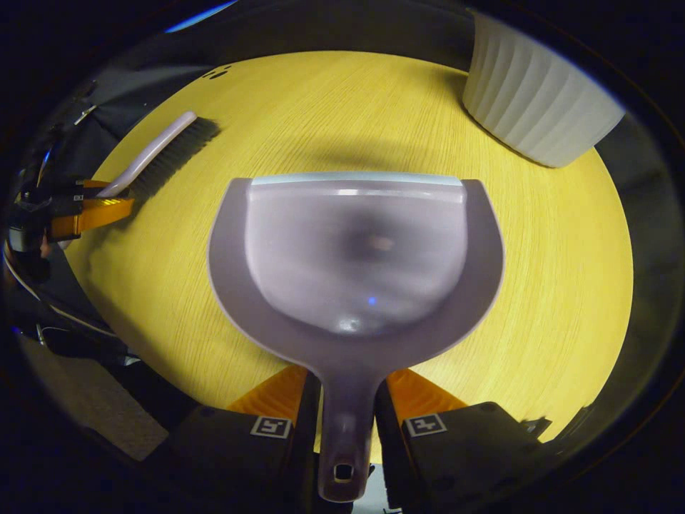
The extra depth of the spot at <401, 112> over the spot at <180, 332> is 52 millimeters.
